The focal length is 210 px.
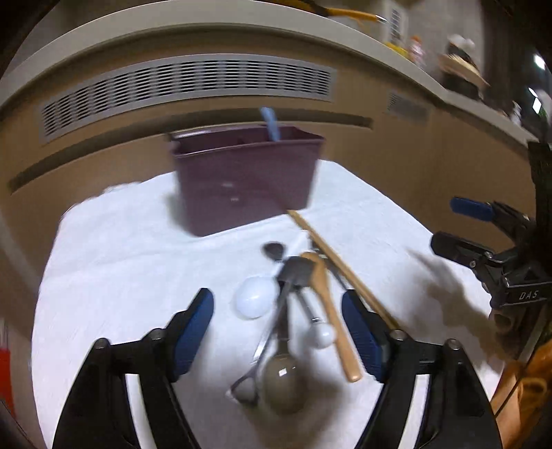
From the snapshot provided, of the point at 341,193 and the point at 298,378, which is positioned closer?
the point at 298,378

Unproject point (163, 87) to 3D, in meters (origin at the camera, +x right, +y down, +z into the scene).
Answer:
(-0.182, -0.233, 0.243)

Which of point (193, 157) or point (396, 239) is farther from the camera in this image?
point (396, 239)

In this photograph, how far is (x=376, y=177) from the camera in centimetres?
61.3

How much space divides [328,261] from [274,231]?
77 millimetres

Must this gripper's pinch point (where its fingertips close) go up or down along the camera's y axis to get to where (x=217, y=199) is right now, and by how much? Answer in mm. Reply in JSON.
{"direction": "up", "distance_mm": 72}

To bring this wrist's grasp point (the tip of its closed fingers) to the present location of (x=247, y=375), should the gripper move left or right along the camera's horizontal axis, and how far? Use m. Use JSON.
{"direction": "left", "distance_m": 0.022}

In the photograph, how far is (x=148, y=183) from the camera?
0.322 m

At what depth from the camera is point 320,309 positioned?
0.185 m

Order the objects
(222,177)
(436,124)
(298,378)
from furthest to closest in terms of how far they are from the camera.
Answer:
(436,124), (222,177), (298,378)

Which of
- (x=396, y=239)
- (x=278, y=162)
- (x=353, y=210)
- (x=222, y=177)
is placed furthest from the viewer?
(x=353, y=210)

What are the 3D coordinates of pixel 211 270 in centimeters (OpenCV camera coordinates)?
(-6.7, 3.8, 20.9)

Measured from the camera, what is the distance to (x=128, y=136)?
0.270 metres

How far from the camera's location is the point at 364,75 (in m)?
0.369

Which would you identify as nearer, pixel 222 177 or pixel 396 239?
pixel 222 177

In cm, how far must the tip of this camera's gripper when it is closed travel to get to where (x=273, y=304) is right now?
6.2

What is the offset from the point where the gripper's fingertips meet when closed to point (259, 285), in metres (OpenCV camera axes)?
(-0.015, 0.012, 0.057)

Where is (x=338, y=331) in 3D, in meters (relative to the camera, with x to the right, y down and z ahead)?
(0.054, 0.085, 0.165)

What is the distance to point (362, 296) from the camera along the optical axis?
0.647 feet

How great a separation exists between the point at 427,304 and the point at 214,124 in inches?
16.76

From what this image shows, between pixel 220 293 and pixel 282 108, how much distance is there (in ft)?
1.163

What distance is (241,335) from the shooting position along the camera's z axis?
0.525 ft

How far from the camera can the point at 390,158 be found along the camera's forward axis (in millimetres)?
586

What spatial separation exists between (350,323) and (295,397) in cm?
7.7

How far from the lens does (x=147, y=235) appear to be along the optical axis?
236 millimetres

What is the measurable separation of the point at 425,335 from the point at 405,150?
2.157 ft

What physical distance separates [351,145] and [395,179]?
302 mm
